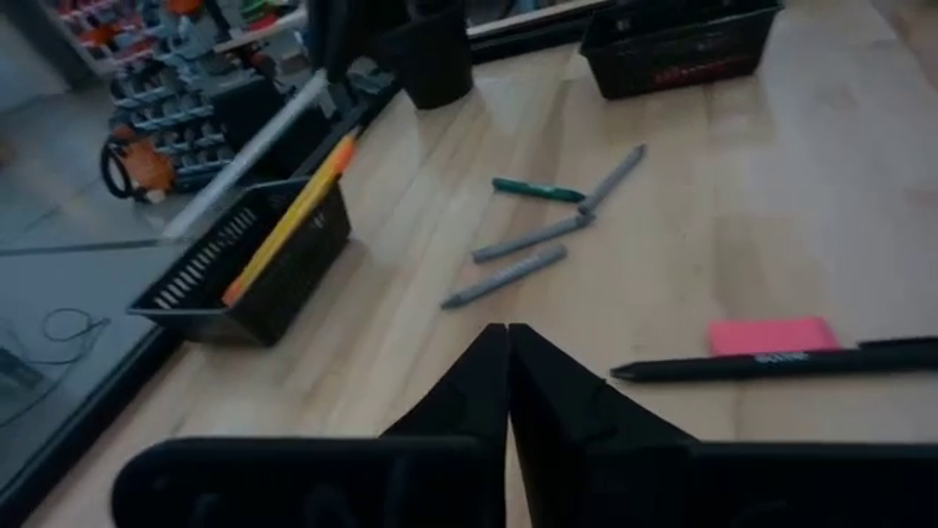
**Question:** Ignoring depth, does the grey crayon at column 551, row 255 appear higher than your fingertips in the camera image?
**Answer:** yes

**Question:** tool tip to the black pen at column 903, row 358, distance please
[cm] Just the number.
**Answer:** 18.3

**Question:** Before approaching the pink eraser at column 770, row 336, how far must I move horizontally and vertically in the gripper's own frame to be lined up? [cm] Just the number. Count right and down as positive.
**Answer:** (12.5, 4.7)

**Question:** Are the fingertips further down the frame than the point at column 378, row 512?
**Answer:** no

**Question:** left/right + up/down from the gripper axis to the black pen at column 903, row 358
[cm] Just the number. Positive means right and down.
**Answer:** (16.4, 4.3)

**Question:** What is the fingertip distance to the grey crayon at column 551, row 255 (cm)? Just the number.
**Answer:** 20.2

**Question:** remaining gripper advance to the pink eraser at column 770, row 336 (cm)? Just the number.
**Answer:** 9.5

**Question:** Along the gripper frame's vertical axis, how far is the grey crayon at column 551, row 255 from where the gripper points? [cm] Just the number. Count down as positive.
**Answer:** 4.1

